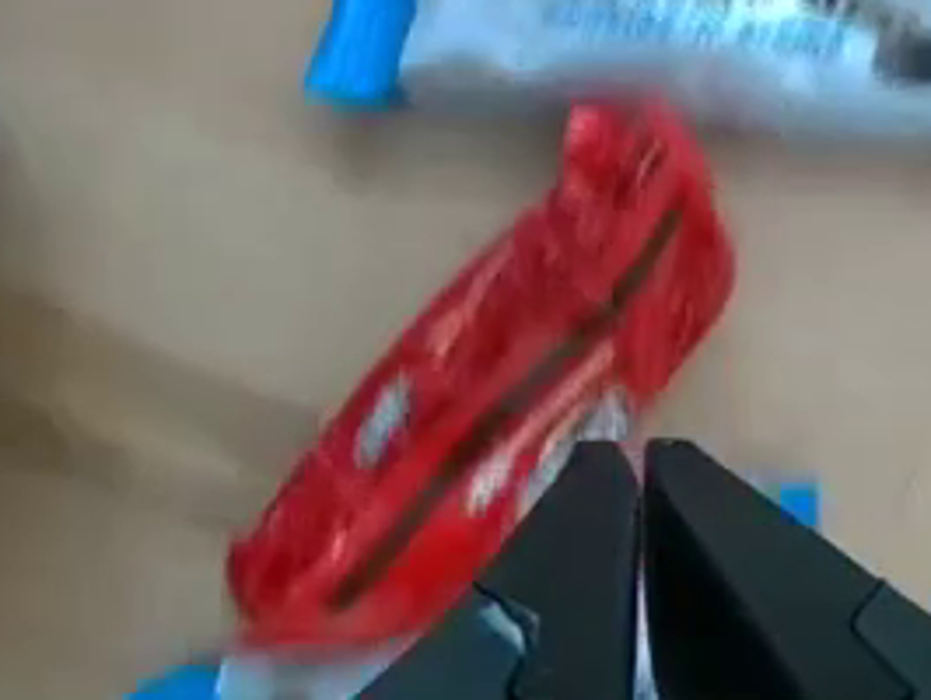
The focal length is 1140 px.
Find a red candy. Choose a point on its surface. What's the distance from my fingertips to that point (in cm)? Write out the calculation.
Where the fingertips would meet: at (662, 500), depth ≈ 10.9 cm
Red candy: at (544, 348), depth ≈ 13.4 cm
Ahead = object depth - fingertip depth = 13.4 - 10.9 = 2.5 cm
Right of the fingertips ≈ -1.1 cm
Down from the fingertips ≈ -1.4 cm
Straight-line distance = √(ahead² + right² + down²) = √(2.5² + (-1.1)² + (-1.4)²) = 3.1 cm
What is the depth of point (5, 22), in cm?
15.6
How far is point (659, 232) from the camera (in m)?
0.14
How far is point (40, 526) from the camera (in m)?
0.16
